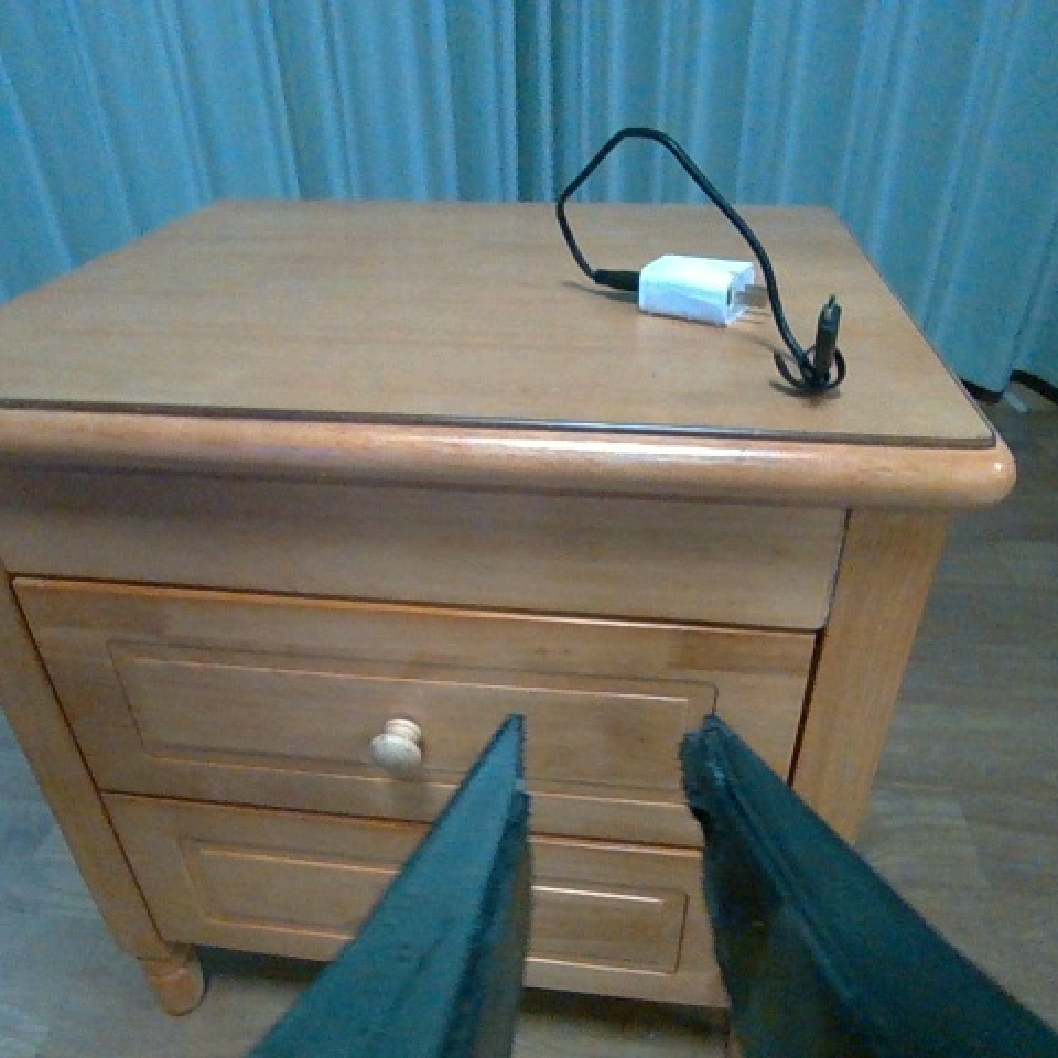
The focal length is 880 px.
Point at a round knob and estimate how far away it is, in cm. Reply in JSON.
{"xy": [395, 750], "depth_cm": 41.4}
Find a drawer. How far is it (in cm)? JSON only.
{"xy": [199, 695], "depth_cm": 44.1}
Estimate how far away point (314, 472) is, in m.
0.346
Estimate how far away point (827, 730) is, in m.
0.396
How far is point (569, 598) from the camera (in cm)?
37.7
